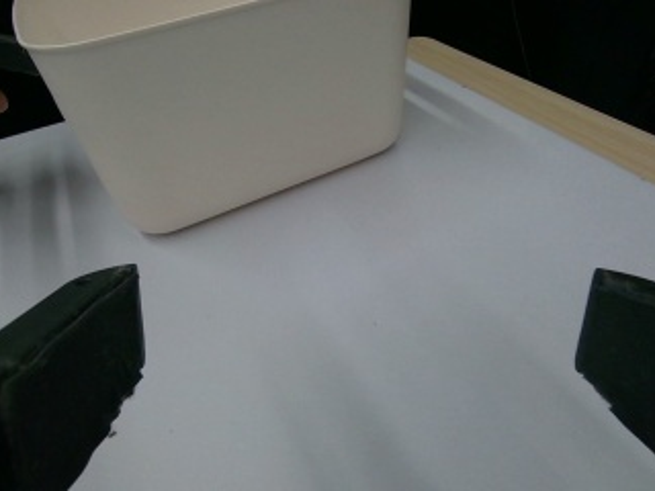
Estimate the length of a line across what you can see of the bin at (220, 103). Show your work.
Physical span ≈ 24.1 cm
Edges: (64, 116), (400, 116)
Apparent span = 400 - 64 = 336 px
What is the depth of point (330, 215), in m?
0.34
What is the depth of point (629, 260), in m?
0.27
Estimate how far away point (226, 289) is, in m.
0.30
